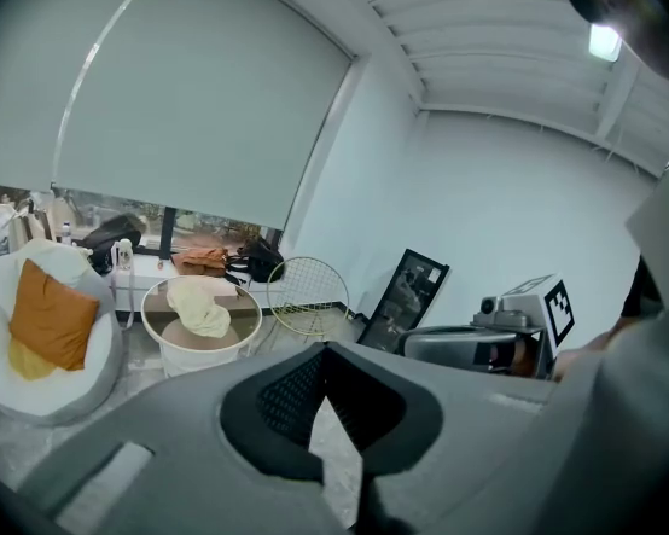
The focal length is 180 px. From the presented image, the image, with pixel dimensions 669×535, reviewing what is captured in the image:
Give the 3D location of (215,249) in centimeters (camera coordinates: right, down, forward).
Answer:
(-92.2, -12.9, 125.8)

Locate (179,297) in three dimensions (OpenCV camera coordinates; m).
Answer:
(-0.718, 0.154, 0.694)

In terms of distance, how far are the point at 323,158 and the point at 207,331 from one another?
4.605 ft

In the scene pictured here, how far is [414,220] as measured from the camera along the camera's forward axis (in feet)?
6.17

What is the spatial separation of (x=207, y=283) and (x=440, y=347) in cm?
126.4

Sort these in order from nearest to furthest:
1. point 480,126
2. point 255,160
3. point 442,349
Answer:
1. point 442,349
2. point 255,160
3. point 480,126

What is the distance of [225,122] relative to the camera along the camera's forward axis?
86.6cm

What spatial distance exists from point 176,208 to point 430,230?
2215 millimetres

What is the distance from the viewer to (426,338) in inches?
5.47

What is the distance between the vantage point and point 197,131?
2.579ft

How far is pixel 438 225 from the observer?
5.646 ft

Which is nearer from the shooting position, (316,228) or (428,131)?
(316,228)

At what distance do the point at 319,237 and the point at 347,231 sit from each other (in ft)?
1.17

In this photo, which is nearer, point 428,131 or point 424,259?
point 424,259

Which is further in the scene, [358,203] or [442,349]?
[358,203]

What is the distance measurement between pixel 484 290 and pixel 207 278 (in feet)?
7.42

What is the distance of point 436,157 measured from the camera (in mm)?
1697

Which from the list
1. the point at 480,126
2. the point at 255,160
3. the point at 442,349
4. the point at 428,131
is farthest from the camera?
the point at 428,131

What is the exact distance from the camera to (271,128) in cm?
108.0

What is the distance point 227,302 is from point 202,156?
964mm

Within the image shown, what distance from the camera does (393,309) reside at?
5.113ft

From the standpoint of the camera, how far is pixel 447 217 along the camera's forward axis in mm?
1667

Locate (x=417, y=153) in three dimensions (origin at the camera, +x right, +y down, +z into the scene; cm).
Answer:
(99.6, -133.1, 182.7)
